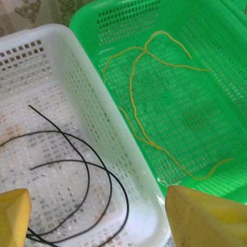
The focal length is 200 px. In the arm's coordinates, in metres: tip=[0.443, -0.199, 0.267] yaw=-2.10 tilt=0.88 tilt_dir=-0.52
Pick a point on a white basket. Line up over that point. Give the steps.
White basket: pixel (56, 46)
Spot straight below the gripper: (98, 209)
Gap right in the image ≈ -0.066 m
Gap up in the image ≈ 0.249 m
Image right, in the arm's axes = (cos(yaw), sin(yaw)) = (cos(-2.10), sin(-2.10)) = (-0.505, -0.863)
Image up, in the arm's axes = (-sin(yaw), cos(yaw)) = (0.863, -0.505)
Move = gap right × image right + gap up × image up = -0.066 × (-0.505, -0.863) + 0.249 × (0.863, -0.505) = (0.248, -0.069) m
New position = tip + move = (0.443, -0.199) + (0.248, -0.069) = (0.691, -0.268) m
Length of the move = √(0.248² + (-0.069)²) = 0.257 m
Lined up already (within 0.02 m)? 0.257 ≥ 0.02, so no
